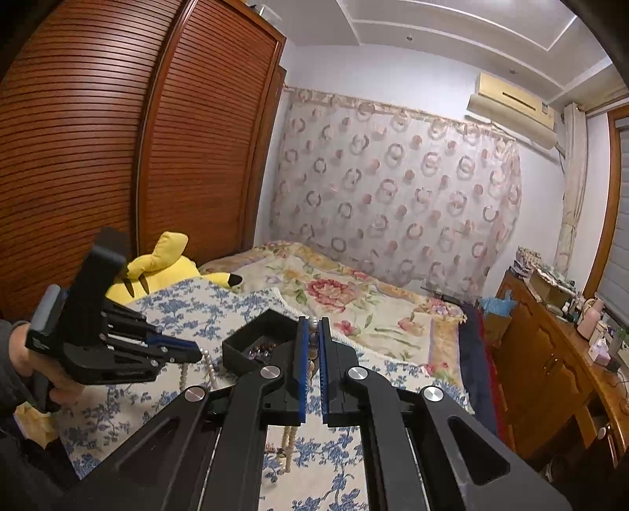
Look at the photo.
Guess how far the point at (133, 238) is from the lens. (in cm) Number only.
79.5
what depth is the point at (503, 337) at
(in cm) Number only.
136.6
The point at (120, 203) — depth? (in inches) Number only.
27.2
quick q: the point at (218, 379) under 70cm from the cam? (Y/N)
Y
